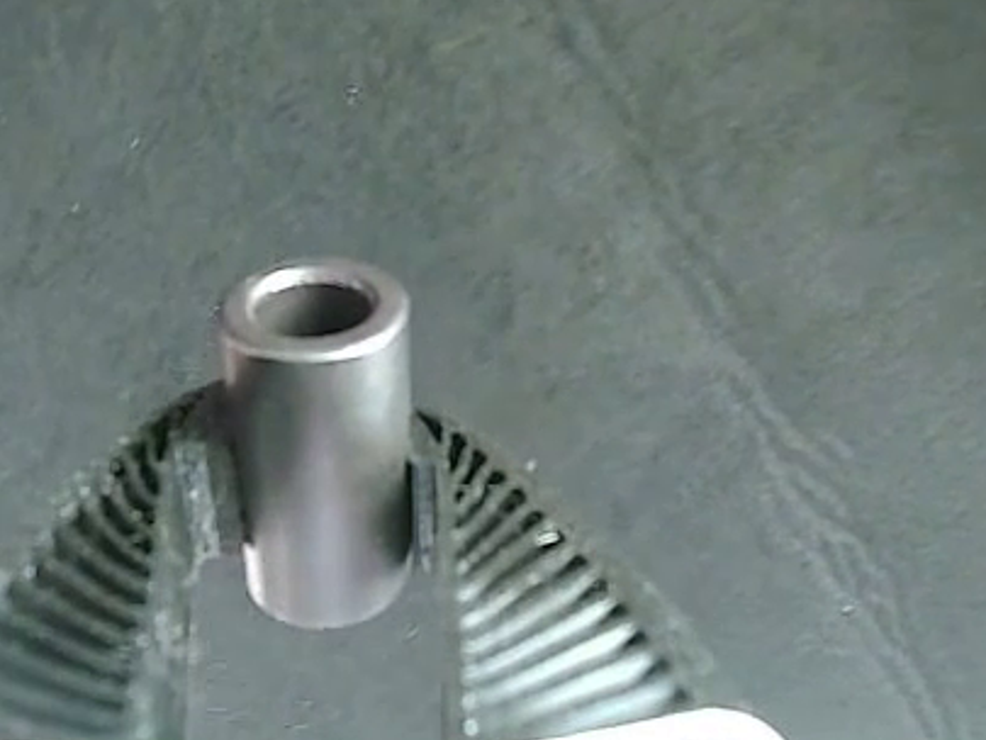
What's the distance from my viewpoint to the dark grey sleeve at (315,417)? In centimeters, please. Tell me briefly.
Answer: In this image, the depth of the dark grey sleeve at (315,417) is roughly 11.4 cm.
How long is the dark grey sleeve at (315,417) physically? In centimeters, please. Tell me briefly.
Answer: The estimate for the length of the dark grey sleeve at (315,417) is 4.2 cm.
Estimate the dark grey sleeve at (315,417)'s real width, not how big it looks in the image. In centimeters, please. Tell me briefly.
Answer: The dark grey sleeve at (315,417) measures 2.0 cm across.
